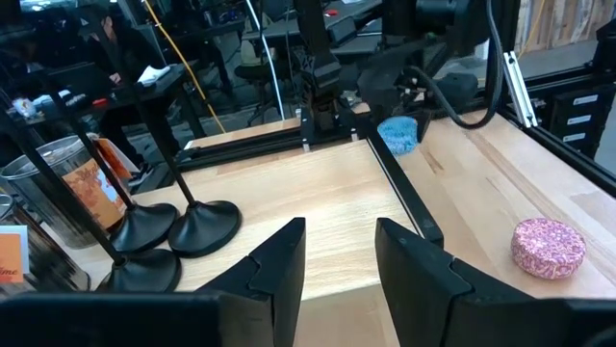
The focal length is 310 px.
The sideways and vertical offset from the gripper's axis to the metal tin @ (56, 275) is 20.4 cm to the left and 9.4 cm down.
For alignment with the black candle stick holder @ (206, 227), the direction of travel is left.
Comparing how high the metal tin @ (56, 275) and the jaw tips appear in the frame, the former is lower.
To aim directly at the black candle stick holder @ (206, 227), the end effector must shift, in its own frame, down.
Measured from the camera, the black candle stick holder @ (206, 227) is 27.4 cm away.
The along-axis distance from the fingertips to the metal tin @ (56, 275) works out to 9.7 cm.
